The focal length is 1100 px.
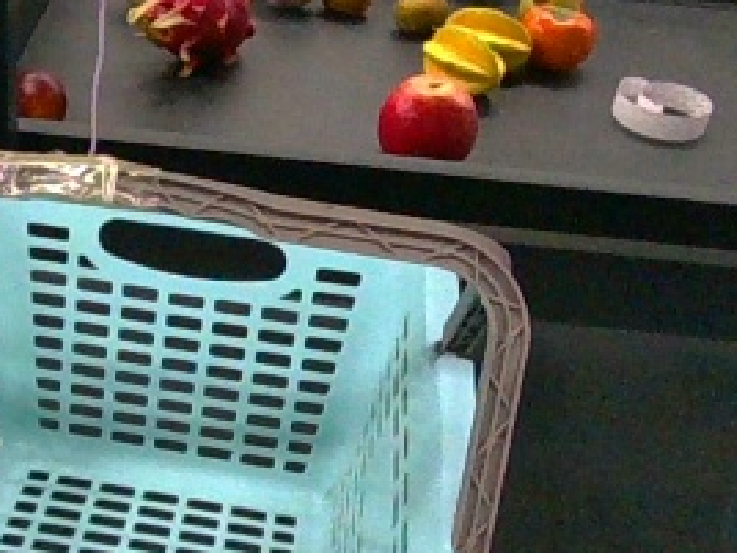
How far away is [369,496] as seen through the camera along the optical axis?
591mm

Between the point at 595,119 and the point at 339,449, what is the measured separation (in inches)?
29.10

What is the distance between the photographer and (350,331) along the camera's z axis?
2.158 feet

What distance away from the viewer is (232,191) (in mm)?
389

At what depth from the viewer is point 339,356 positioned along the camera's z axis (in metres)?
0.67

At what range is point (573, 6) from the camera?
1435 millimetres

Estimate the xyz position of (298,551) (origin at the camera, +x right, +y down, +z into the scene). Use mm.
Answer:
(-43, 168, 673)

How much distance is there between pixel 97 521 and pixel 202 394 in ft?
0.33

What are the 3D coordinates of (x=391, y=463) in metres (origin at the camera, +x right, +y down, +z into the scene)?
(0.011, 0.094, 0.560)

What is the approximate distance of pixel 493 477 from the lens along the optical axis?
0.41 meters

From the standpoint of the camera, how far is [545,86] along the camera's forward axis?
138.5cm

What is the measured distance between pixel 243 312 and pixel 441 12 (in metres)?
0.88

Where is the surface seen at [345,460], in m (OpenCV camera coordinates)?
(-0.016, 0.114, 0.686)

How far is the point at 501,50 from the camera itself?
52.64 inches

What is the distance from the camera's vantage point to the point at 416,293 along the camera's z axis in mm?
629
